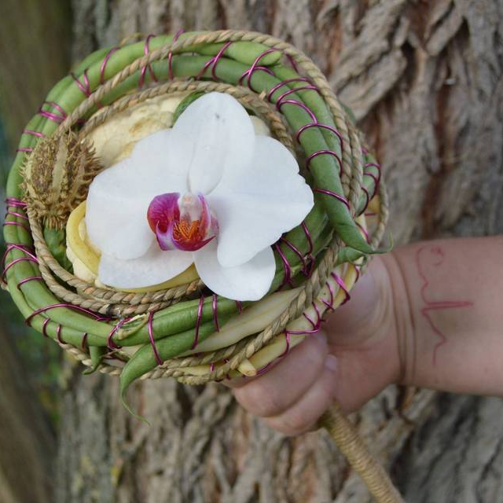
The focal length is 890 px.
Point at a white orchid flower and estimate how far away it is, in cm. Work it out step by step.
Position in the image: (197, 204)
Opposite edges: (93, 244), (296, 165)
Size in the image = √((296 − 93)² + (244 − 165)²) = 218 px
Physical size ≈ 8.8 cm
Distance = focal length × physical size / size in the image = 890 × 8.8 / 218 = 35.9 cm
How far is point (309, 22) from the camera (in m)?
0.554
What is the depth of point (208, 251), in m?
0.364
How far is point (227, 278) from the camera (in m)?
0.356
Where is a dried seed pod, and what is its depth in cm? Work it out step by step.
Position in the image: (59, 176)
Opposite edges: (42, 220), (75, 134)
Size in the image = √((75 − 42)² + (220 − 134)²) = 92 px
Physical size ≈ 3.9 cm
Distance = focal length × physical size / size in the image = 890 × 3.9 / 92 = 37.7 cm
